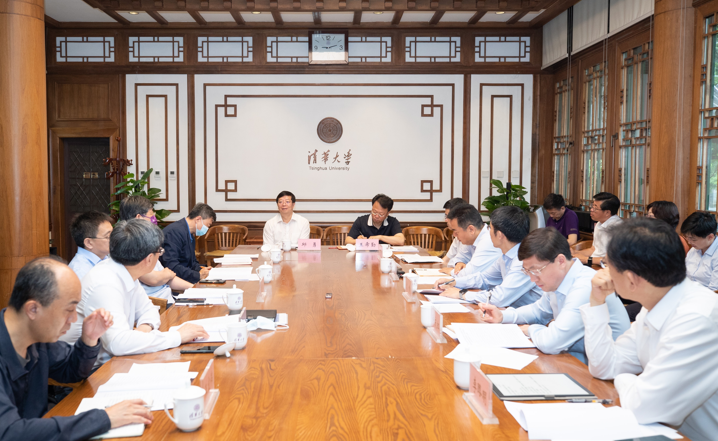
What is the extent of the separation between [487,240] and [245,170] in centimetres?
435

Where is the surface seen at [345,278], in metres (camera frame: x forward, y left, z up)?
(3.96, 0.10, -0.39)

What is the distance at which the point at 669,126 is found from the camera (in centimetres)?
464

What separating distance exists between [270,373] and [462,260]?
287 centimetres

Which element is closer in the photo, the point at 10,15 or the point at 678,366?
the point at 678,366

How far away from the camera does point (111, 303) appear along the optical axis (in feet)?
7.46

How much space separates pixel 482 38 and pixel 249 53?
300cm

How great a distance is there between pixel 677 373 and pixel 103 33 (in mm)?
7549

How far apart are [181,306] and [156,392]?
4.15ft

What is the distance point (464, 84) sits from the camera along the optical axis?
755 centimetres

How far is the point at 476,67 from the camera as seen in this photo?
752 centimetres

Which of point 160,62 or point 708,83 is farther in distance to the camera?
point 160,62

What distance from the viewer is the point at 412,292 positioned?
3.36 meters

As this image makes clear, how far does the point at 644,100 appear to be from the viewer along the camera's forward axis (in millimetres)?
5426

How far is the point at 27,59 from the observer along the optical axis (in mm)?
4198

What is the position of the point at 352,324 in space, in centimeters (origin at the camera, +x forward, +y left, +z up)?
(272, 3, -48)

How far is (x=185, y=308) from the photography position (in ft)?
9.72

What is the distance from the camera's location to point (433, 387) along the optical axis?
75.1 inches

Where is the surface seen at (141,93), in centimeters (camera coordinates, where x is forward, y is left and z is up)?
(734, 282, 164)

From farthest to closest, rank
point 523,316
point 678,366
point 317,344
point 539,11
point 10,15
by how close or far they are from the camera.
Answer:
1. point 539,11
2. point 10,15
3. point 523,316
4. point 317,344
5. point 678,366

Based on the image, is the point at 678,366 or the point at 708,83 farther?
the point at 708,83

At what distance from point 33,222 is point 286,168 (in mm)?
3711

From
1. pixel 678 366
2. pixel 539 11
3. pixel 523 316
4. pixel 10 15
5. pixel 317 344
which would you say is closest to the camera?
pixel 678 366
